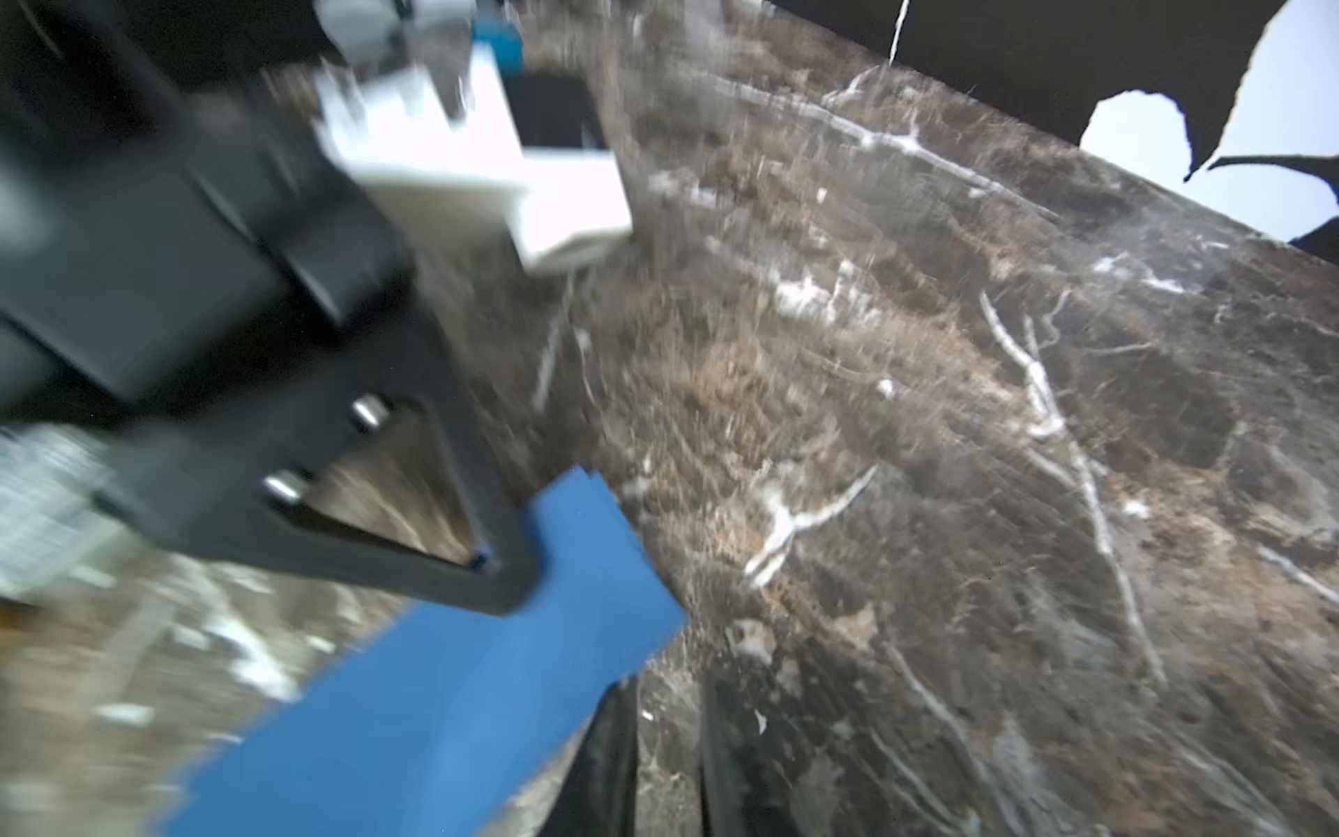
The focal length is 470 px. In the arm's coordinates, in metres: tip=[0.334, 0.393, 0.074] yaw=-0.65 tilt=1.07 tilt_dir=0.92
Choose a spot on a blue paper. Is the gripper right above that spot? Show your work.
Blue paper: pixel (415, 736)
Where the gripper would land: (664, 726)
Error right in the picture ≈ -0.064 m
Error up in the picture ≈ -0.006 m
Picture right, in the arm's axes = (cos(yaw), sin(yaw)) = (cos(-0.65), sin(-0.65)) = (0.796, -0.605)
Picture up, in the arm's axes = (-sin(yaw), cos(yaw)) = (0.605, 0.796)
Move = error right * picture right + error up * picture up = -0.064 * (0.796, -0.605) + (-0.006) * (0.605, 0.796) = (-0.055, 0.034) m
New position = tip + move = (0.334, 0.393) + (-0.055, 0.034) = (0.279, 0.427) m
Distance to move = sqrt((-0.055)^2 + 0.034^2) = 0.065 m
Lined up (within 0.02 m)? 0.065 >= 0.02, so no
